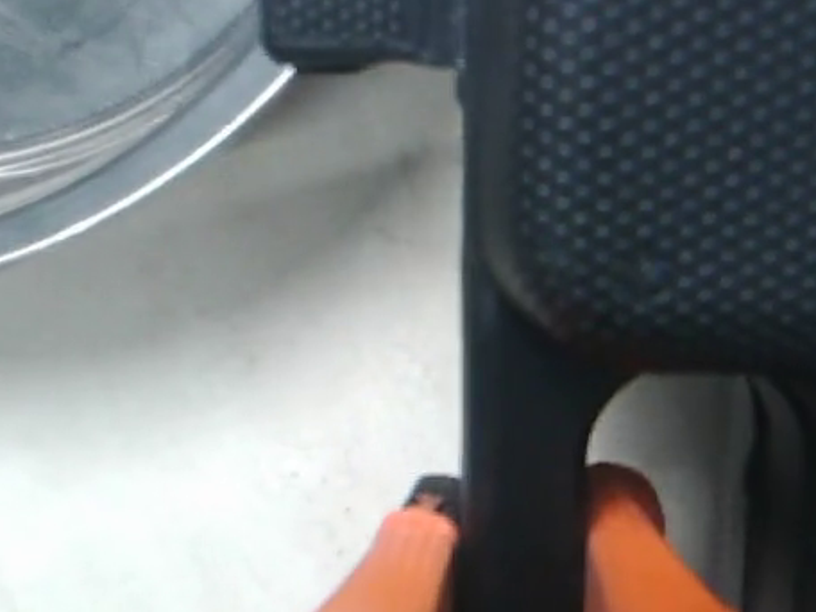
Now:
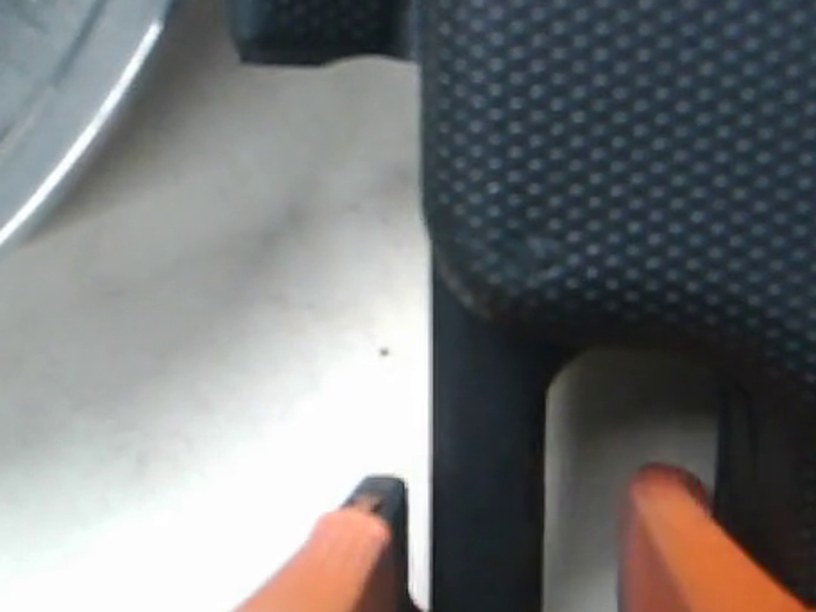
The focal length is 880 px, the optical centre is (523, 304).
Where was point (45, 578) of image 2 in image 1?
[156, 460]
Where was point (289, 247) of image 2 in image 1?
[397, 189]
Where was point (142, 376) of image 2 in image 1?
[261, 290]
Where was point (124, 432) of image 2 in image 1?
[240, 337]
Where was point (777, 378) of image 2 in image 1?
moved
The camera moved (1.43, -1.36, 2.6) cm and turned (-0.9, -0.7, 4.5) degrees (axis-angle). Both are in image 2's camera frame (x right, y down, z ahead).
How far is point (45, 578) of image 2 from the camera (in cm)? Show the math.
Same point in image 1: (156, 460)
Lens distortion: small
With the camera's turn undone = (156, 460) rotated by (0.9, 0.7, -4.5) degrees = (182, 473)
Disparity in x = 182 - 45 = 137 px
Pixels from centre = 182 - 523 = -341 px
Depth = (focal length * move right - pixels from centre * move ahead) / disparity = (880 * 1.43 - (-341) * 2.6) / 137 = (1258.4 - (-886.6)) / 137 = 2145 / 137 = 15.7 cm
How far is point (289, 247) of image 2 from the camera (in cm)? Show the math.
Same point in image 1: (397, 189)
Lens distortion: small
With the camera's turn undone = (397, 189) rotated by (0.9, 0.7, -4.5) degrees = (399, 185)
Disparity in x = 399 - 289 = 110 px
Pixels from centre = 399 - 523 = -124 px
Depth = (focal length * move right - pixels from centre * move ahead) / disparity = (880 * 1.43 - (-124) * 2.6) / 110 = (1258.4 - (-322.4)) / 110 = 1580.8 / 110 = 14.4 cm
